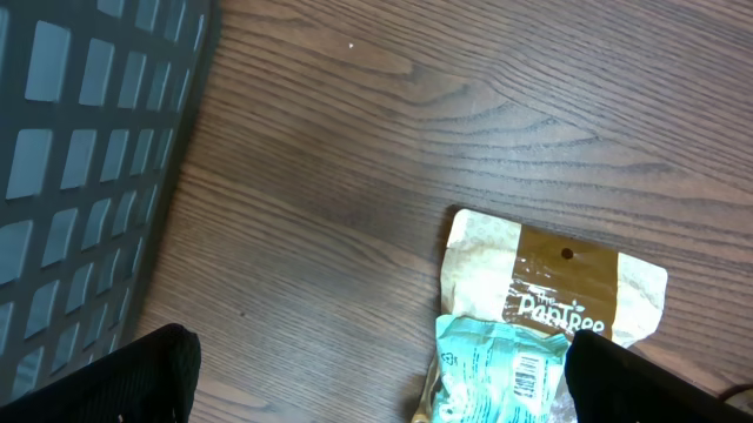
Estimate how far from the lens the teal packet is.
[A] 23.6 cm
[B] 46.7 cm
A
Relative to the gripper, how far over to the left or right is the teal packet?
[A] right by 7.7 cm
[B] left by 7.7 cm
A
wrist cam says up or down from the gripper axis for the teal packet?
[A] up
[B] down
B
